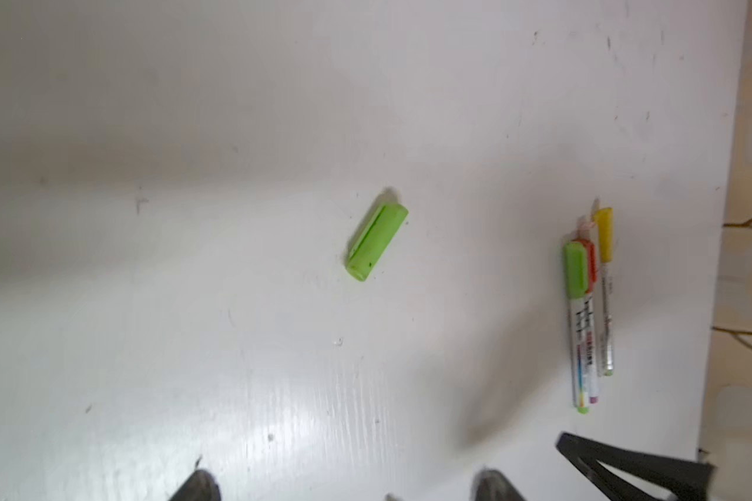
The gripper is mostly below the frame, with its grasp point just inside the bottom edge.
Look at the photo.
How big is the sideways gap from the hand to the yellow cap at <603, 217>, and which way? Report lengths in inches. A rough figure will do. right: 8
